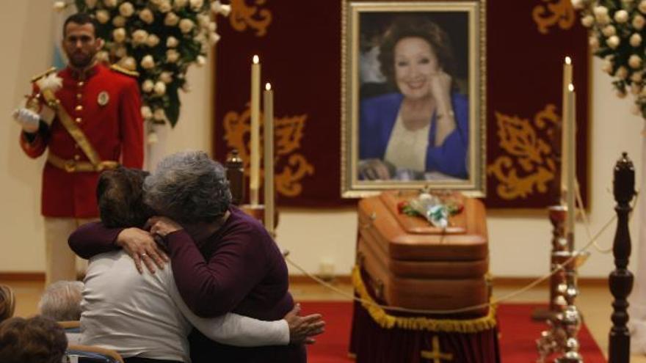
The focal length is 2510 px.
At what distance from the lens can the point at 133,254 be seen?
23.0 ft

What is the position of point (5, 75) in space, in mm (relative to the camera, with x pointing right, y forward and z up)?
(-2092, 16548, 697)

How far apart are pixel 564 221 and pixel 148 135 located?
7.48 ft

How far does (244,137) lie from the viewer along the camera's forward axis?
1669 centimetres

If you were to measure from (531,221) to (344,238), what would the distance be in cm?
125

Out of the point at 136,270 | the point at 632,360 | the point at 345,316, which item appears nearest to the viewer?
the point at 136,270

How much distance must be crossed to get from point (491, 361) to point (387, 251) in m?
0.70

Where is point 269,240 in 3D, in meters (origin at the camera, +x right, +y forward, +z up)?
(-0.15, 7.21, -0.17)

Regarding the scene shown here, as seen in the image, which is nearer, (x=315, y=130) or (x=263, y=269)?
(x=263, y=269)

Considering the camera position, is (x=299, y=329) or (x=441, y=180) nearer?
(x=299, y=329)

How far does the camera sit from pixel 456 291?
421 inches

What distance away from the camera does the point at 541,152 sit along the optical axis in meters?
16.6

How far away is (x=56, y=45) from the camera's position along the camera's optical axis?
1629 centimetres

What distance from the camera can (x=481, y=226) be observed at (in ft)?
37.9

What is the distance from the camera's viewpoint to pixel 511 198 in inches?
654

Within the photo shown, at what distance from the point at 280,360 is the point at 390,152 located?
9335 mm

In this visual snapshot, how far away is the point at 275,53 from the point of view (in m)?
16.6

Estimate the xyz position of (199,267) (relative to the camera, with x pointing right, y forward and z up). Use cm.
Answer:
(-34, 688, -24)

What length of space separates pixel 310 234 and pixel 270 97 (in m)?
7.70

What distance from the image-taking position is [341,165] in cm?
1665

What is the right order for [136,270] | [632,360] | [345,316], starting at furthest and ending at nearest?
[345,316] → [632,360] → [136,270]

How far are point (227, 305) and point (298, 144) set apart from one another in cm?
978
